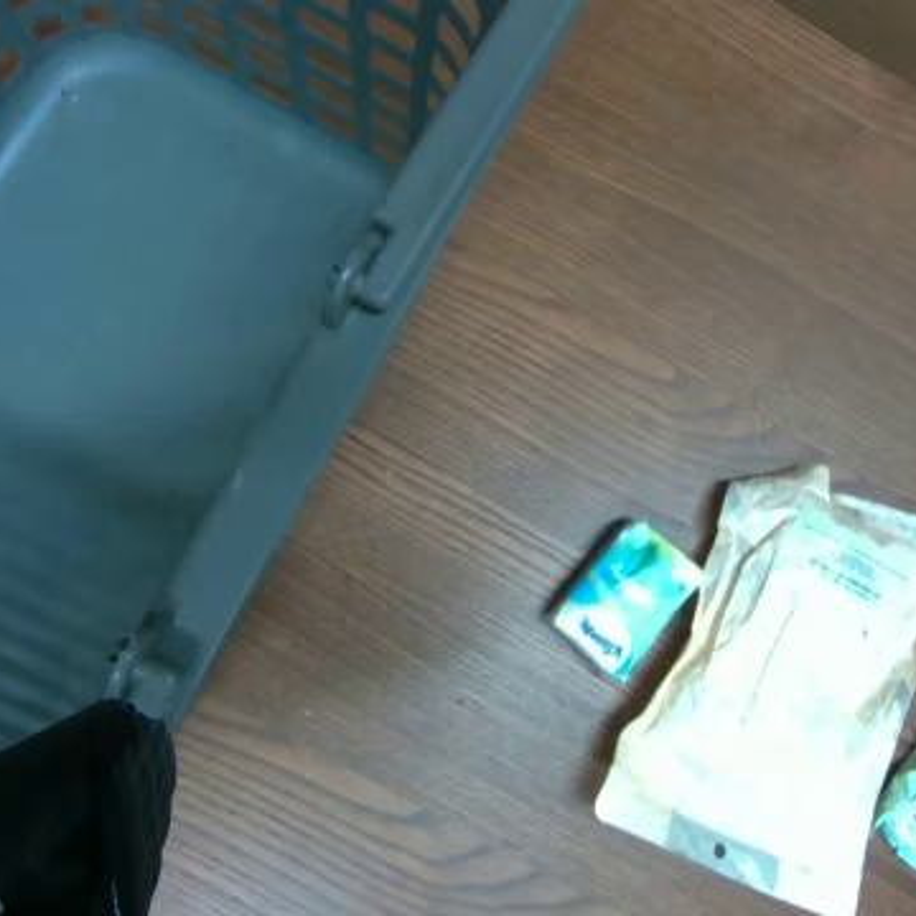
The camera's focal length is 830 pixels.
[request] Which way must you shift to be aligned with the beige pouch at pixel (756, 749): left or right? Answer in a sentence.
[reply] Aligning the TCP with the beige pouch at pixel (756, 749) requires a shift to the right.
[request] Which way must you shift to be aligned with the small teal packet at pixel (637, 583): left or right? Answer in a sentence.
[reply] Aligning the TCP with the small teal packet at pixel (637, 583) requires a shift to the right.
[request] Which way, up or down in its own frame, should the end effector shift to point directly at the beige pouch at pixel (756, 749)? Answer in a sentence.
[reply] In the gripper's frame, the vertical direction toward the beige pouch at pixel (756, 749) is down.
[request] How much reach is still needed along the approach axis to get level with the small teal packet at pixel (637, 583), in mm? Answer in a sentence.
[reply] Along the gripper's pointing direction, the small teal packet at pixel (637, 583) lies ahead of the fingertips by 296 mm.
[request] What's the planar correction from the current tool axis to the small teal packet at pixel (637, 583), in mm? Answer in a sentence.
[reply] To center the small teal packet at pixel (637, 583) on the tool axis, the gripper moves 45 mm right and 180 mm down.
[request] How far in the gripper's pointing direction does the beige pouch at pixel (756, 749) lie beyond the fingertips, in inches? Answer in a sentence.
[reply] In the gripper's forward direction, the gap from the tips to the beige pouch at pixel (756, 749) measures 10.0 in.
